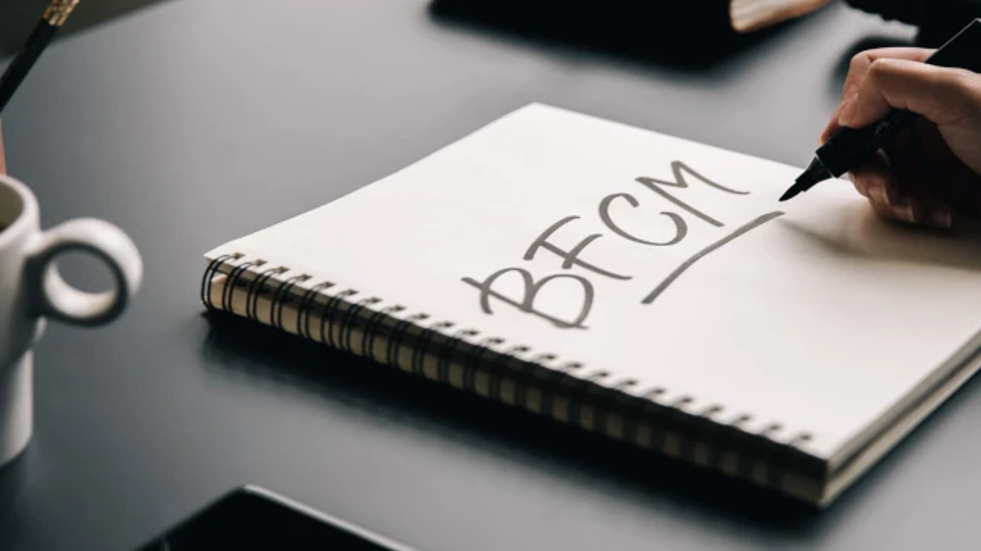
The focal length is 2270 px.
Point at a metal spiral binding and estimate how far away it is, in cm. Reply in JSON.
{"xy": [507, 373], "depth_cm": 66.5}
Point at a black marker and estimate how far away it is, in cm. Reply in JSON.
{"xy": [890, 125], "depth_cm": 76.3}
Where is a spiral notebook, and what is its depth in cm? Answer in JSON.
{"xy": [649, 293], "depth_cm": 69.3}
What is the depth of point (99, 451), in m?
0.655
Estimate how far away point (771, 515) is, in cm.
63.0
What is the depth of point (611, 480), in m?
0.643
